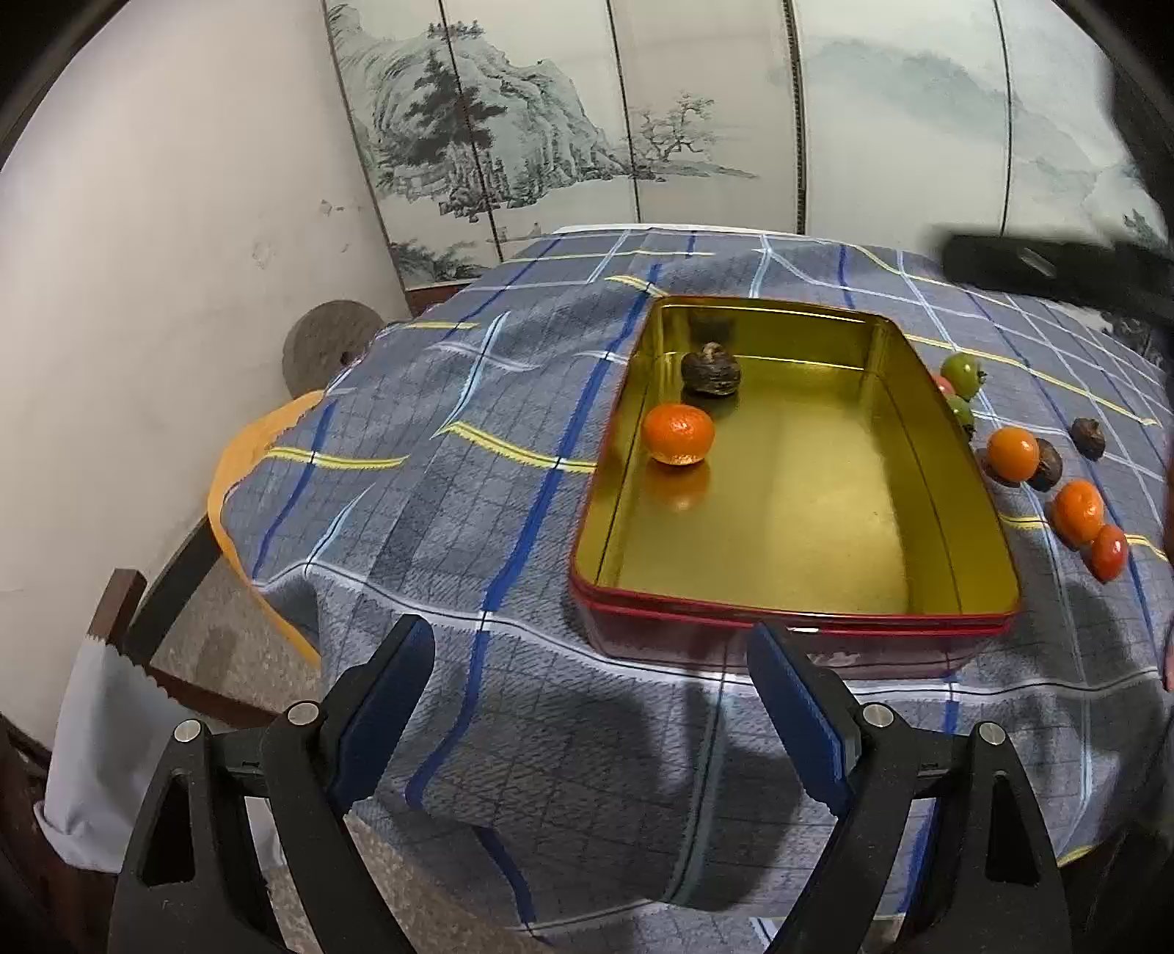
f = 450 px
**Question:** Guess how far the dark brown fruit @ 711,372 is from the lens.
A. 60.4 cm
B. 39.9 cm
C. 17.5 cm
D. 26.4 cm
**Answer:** D

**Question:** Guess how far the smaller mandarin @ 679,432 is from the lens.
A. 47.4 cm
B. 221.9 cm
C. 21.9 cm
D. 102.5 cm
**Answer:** C

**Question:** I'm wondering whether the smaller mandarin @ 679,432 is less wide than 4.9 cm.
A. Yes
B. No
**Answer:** A

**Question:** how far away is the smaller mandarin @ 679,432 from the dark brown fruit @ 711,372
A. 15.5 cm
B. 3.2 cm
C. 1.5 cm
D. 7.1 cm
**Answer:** D

